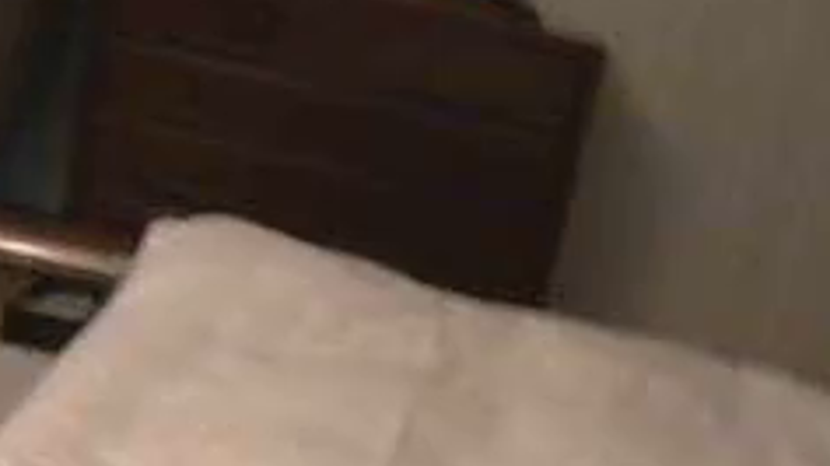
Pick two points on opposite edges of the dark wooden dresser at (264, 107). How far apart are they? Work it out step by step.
True size ≈ 110.9 cm
Edge pixels: (87, 73), (572, 167)
Apparent size = √((572 − 87)² + (167 − 73)²) = 494 px
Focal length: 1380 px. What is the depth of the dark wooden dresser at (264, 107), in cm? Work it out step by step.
Depth = focal length × true size ÷ apparent size = 1380 × 110.9 ÷ 494 = 309.8 cm
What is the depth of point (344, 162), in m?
3.152
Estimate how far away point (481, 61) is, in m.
3.092
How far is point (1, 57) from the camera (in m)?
3.076
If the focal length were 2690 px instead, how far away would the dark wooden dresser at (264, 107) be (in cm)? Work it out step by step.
Depth = focal length × true size ÷ apparent size = 2690 × 110.9 ÷ 494 = 603.9 cm
